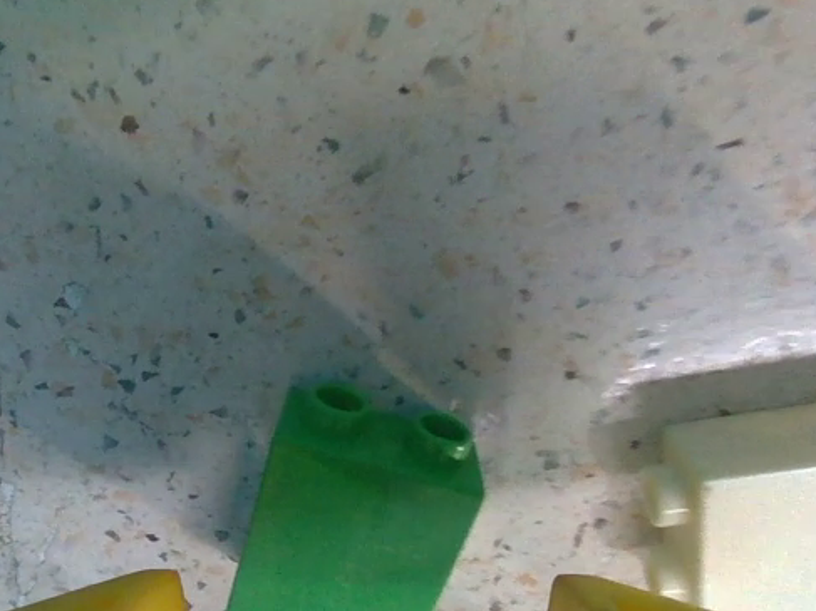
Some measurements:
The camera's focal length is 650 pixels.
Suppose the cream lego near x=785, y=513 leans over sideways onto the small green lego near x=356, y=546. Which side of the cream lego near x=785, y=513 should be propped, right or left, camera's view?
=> Left
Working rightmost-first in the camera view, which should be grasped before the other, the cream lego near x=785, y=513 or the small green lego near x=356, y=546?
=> The cream lego
